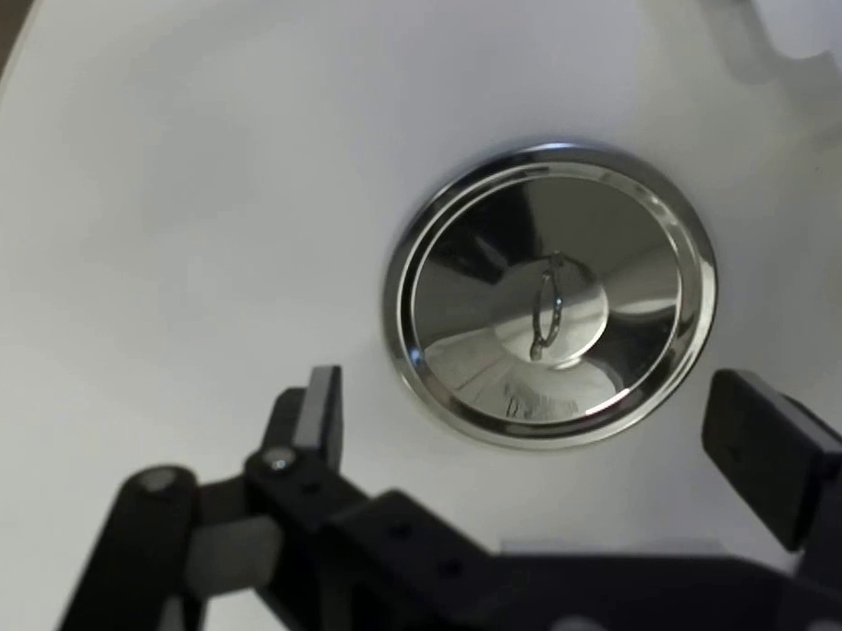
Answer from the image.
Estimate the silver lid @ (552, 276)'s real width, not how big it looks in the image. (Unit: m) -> 0.099 m
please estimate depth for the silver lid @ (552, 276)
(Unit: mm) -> 204 mm
